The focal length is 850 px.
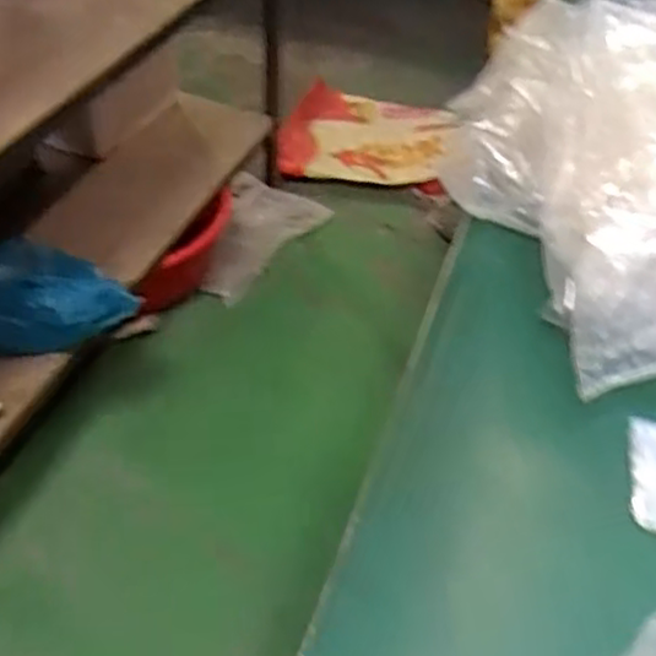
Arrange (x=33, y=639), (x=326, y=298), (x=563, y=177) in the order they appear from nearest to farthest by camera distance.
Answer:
(x=563, y=177), (x=33, y=639), (x=326, y=298)

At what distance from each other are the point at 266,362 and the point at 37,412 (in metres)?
0.40

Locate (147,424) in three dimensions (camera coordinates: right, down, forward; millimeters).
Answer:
(-288, 153, 1358)

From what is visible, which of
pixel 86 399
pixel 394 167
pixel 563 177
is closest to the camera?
pixel 563 177

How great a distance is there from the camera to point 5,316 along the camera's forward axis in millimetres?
1192

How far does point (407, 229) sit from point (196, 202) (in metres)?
0.42

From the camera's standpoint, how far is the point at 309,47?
214.9 centimetres

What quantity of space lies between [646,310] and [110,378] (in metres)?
1.06

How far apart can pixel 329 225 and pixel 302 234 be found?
0.06 meters

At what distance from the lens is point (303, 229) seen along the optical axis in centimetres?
172.4

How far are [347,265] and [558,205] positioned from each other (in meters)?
1.02

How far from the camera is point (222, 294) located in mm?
1657

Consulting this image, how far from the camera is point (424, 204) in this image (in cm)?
177.3

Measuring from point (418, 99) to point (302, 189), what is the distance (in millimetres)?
599

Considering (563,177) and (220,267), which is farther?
(220,267)

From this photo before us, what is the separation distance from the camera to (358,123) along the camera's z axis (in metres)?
1.99

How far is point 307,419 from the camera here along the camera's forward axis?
135.0 cm

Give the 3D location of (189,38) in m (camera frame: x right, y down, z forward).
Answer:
(-0.386, -0.805, 2.295)

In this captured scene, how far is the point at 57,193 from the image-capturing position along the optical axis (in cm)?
163.4

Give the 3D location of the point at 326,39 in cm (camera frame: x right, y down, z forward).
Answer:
(-0.3, -74.8, 215.3)

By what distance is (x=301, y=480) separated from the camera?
129.6 centimetres

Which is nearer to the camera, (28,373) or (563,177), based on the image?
(563,177)

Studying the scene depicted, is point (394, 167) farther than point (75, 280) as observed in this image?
Yes
